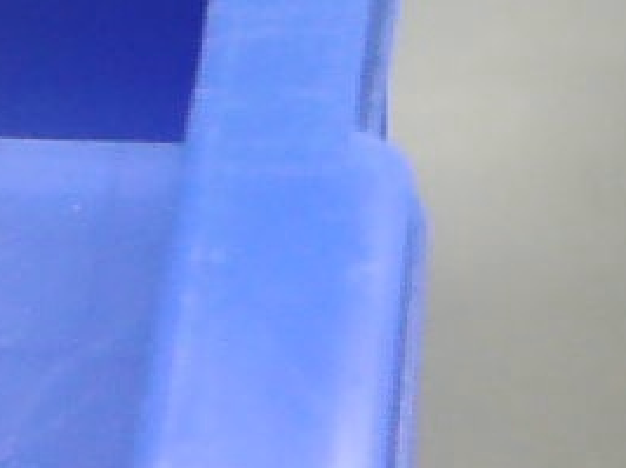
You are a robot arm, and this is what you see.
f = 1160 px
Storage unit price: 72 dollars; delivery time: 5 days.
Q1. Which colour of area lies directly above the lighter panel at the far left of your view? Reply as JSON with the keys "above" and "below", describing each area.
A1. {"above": "dark blue area", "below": "lighter blue panel"}

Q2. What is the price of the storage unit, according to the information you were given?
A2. The storage unit's price is 72 dollars.

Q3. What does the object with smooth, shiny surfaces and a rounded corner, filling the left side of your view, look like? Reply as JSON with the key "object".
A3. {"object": "part of a blue plastic item, possibly a bin"}

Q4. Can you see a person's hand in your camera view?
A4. No, there isn't one.

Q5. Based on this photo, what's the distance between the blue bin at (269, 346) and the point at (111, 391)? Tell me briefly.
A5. Somewhere around 7.3 in.

